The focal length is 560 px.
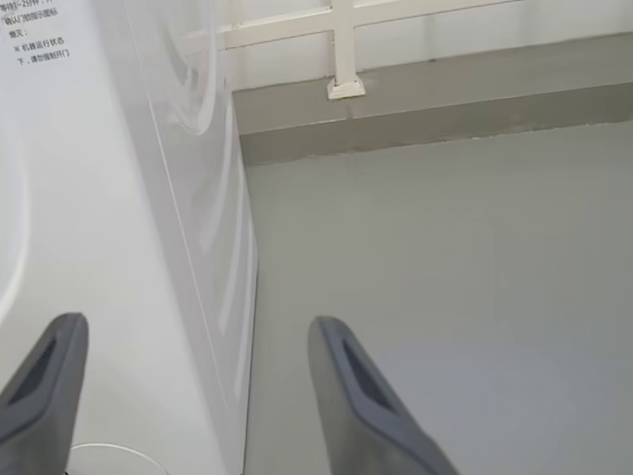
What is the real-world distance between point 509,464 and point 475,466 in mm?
29

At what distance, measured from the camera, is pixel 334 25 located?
1.021 metres

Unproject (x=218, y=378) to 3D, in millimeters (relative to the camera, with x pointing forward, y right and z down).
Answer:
(457, -80, 116)

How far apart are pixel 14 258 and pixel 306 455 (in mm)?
358

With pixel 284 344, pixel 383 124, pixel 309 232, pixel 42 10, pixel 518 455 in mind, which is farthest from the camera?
pixel 383 124

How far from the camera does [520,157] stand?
0.965 meters

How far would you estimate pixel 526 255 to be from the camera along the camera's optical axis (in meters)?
0.778

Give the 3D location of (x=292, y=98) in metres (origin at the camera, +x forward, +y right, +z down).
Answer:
(1.104, -0.047, -0.272)

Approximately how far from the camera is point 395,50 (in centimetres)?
113.9

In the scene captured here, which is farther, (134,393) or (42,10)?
(134,393)

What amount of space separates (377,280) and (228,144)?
285 millimetres

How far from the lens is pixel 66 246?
318 millimetres

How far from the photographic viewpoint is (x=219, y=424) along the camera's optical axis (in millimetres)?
441

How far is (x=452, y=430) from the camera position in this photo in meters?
0.578

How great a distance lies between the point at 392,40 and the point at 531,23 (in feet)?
0.795

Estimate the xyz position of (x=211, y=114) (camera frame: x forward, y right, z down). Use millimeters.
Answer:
(504, -94, -113)

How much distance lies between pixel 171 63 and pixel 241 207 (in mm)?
322

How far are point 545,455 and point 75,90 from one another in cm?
50.6

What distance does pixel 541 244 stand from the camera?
79.3cm

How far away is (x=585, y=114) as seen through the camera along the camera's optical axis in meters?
1.024

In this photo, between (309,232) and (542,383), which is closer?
(542,383)

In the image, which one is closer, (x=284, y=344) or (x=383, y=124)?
(x=284, y=344)

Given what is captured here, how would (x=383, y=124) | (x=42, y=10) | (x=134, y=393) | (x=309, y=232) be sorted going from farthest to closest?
(x=383, y=124)
(x=309, y=232)
(x=134, y=393)
(x=42, y=10)
